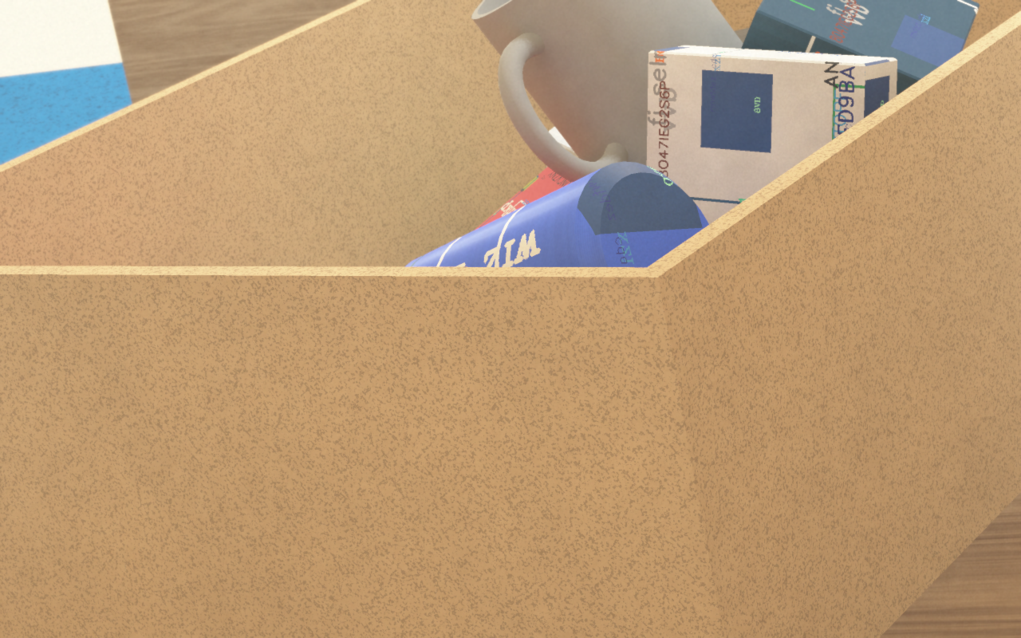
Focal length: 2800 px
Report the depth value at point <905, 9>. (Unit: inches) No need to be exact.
Around 44 in
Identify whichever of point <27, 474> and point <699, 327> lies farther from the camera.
Point <27, 474>
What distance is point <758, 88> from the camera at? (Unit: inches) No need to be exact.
Around 41 in
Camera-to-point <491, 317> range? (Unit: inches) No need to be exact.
Around 35 in
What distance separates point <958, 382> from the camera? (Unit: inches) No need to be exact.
Around 41 in
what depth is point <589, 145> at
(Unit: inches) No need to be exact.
Around 45 in
